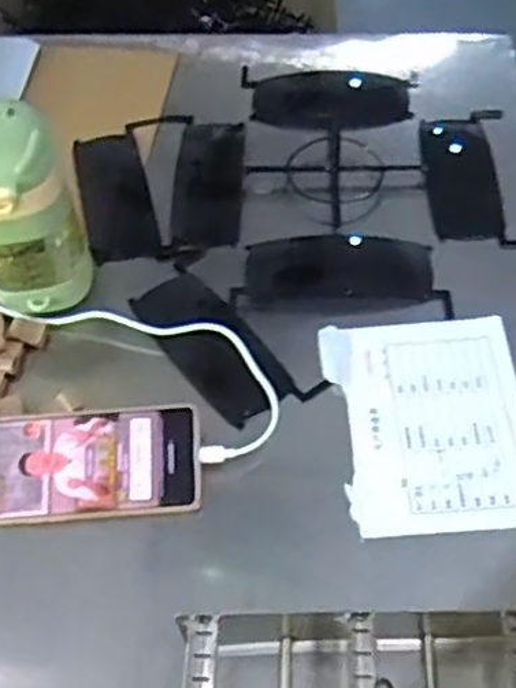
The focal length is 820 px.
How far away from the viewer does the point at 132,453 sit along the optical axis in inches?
22.27

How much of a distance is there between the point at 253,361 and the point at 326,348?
0.057m

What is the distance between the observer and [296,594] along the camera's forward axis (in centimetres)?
102.7

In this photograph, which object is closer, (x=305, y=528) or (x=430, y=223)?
(x=430, y=223)

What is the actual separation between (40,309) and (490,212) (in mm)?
403

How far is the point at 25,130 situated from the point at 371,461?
327 mm

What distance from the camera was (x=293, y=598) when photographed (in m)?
1.029

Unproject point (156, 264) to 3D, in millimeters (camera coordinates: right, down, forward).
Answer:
(-85, -66, 697)

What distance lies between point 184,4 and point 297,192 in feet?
4.422

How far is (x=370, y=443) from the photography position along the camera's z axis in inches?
22.48

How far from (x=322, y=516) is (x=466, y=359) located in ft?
1.575

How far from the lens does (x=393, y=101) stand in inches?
32.66

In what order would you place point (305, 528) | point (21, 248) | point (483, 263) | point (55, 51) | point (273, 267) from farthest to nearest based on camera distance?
point (305, 528)
point (55, 51)
point (273, 267)
point (483, 263)
point (21, 248)

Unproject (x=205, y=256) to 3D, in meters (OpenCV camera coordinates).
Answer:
(-0.043, -0.073, 0.688)

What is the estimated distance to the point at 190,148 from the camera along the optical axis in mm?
854

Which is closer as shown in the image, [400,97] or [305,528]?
[400,97]

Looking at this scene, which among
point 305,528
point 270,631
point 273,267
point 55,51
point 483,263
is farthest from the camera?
point 305,528

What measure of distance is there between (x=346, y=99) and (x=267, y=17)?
3.737ft

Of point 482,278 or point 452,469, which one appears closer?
point 452,469

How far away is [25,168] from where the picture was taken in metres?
0.563

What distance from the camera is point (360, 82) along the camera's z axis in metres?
0.852

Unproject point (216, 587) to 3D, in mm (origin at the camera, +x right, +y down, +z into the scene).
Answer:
(-52, 306, 1020)

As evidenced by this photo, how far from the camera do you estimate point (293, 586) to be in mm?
1029
